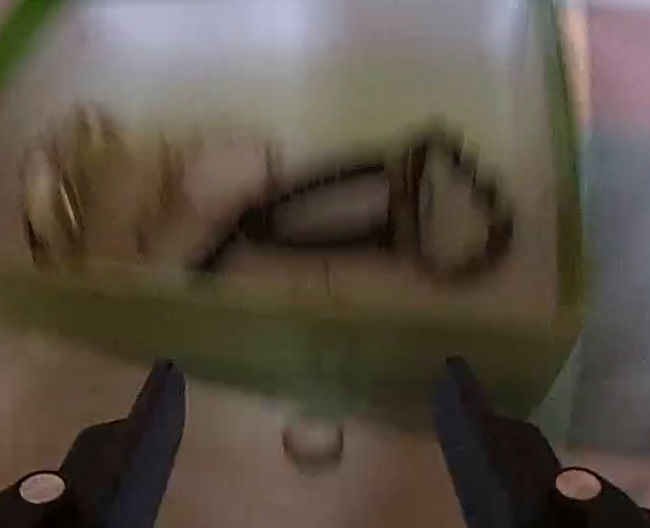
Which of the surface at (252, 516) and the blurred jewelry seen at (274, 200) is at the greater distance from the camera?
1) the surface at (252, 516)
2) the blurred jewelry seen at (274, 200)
2
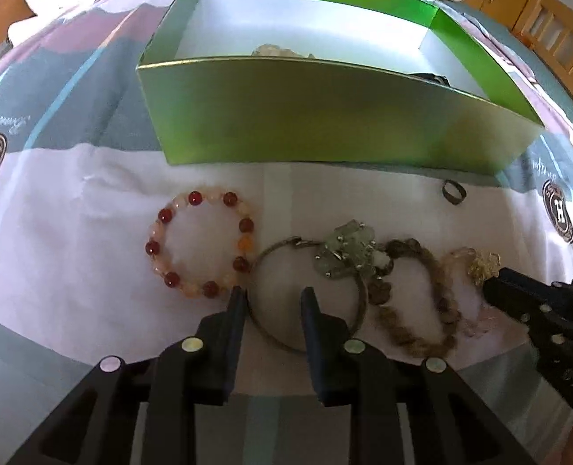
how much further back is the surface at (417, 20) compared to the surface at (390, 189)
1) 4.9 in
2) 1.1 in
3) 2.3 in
3
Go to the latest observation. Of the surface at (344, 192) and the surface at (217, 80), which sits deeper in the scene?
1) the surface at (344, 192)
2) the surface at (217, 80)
1
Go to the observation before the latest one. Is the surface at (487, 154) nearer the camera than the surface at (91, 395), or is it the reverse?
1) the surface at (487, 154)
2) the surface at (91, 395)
2
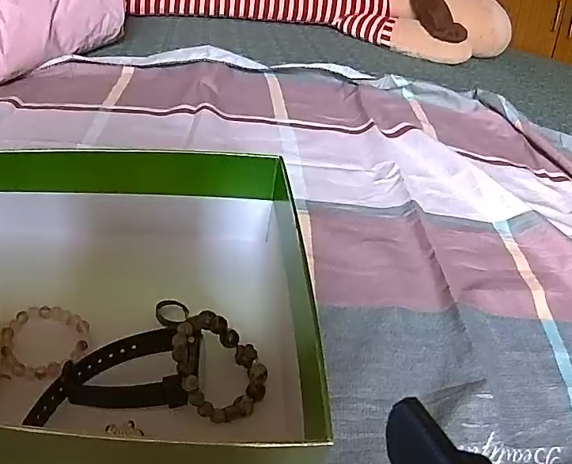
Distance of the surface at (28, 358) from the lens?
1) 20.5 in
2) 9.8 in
2
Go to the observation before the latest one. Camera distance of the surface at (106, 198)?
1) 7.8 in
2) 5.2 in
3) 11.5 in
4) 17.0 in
2
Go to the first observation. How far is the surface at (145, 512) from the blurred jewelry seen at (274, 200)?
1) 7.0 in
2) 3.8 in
1
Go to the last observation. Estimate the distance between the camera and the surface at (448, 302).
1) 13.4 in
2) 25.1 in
1
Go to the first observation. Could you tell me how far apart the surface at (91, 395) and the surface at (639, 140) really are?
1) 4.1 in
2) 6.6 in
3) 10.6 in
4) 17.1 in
3
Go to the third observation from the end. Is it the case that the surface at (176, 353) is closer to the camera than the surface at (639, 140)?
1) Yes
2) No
1
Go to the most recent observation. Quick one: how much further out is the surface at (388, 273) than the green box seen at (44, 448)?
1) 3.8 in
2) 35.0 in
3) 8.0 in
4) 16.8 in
3
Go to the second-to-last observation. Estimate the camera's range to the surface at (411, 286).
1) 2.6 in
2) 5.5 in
2
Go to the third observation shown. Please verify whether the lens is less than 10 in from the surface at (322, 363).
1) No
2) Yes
2
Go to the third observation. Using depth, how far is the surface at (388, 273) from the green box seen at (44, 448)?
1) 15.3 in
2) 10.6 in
2
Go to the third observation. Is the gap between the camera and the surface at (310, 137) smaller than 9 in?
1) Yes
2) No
2
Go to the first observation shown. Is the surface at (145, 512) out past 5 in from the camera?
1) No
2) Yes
1
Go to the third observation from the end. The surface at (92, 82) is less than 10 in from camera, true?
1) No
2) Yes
1
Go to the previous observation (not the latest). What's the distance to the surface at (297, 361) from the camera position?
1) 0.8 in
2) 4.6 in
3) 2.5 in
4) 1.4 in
2
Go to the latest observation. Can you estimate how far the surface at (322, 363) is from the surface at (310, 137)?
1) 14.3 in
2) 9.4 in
1
